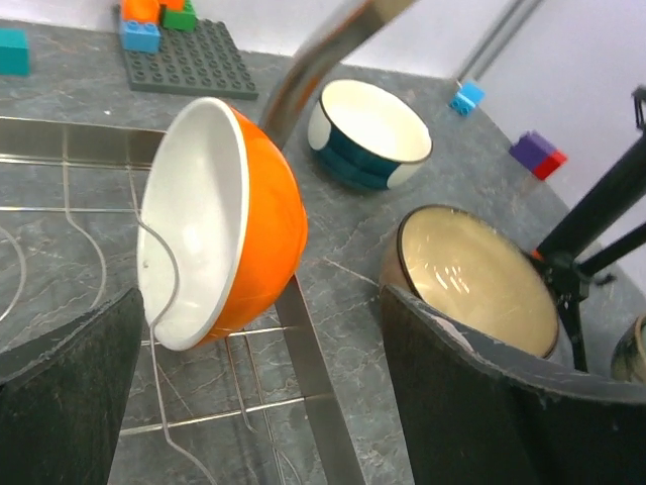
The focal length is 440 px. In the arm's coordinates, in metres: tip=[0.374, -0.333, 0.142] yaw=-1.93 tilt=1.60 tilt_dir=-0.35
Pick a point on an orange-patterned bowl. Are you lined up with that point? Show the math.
Orange-patterned bowl: pixel (210, 224)
Spot straight below the gripper: (181, 421)
Error right in the picture ≈ -0.011 m (measured in the arm's xy plane; from this camera angle, the point appears right of the landing spot)
Error up in the picture ≈ 0.070 m
Picture right, in the arm's axes = (cos(yaw), sin(yaw)) = (cos(-1.93), sin(-1.93)) = (-0.352, -0.936)
Picture up, in the arm's axes = (-sin(yaw), cos(yaw)) = (0.936, -0.352)
Move = error right × picture right + error up × picture up = -0.011 × (-0.352, -0.936) + 0.070 × (0.936, -0.352) = (0.069, -0.014) m
New position = tip + move = (0.374, -0.333) + (0.069, -0.014) = (0.443, -0.347) m
Distance to move = √(0.069² + (-0.014)²) = 0.070 m
Lined up (within 0.02 m)? 0.070 ≥ 0.02, so no
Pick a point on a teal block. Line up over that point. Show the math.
Teal block: pixel (11, 55)
Spot straight below the gripper: (181, 421)
Error right in the picture ≈ -0.175 m
Error up in the picture ≈ 0.255 m
Picture right, in the arm's axes = (cos(yaw), sin(yaw)) = (cos(-1.93), sin(-1.93)) = (-0.352, -0.936)
Picture up, in the arm's axes = (-sin(yaw), cos(yaw)) = (0.936, -0.352)
Move = error right × picture right + error up × picture up = -0.175 × (-0.352, -0.936) + 0.255 × (0.936, -0.352) = (0.300, 0.074) m
New position = tip + move = (0.374, -0.333) + (0.300, 0.074) = (0.674, -0.259) m
Distance to move = √(0.300² + 0.074²) = 0.309 m
Lined up before moving (within 0.02 m)? 0.309 ≥ 0.02, so no
